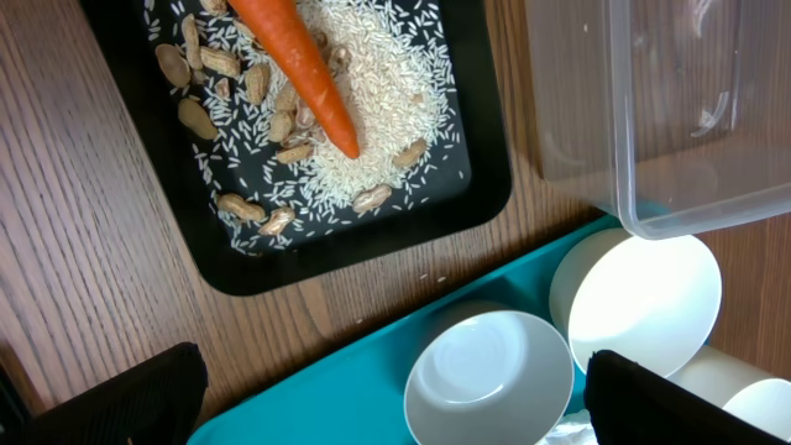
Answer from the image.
If the carrot at [270, 22] were pushed a little toward the right edge of the frame, would it get farther from the centre?
=> No
From the camera's view, if a tape measure were pulled out from the gripper to reach the carrot at [270, 22], which way would it extend, right or left?
=> Left
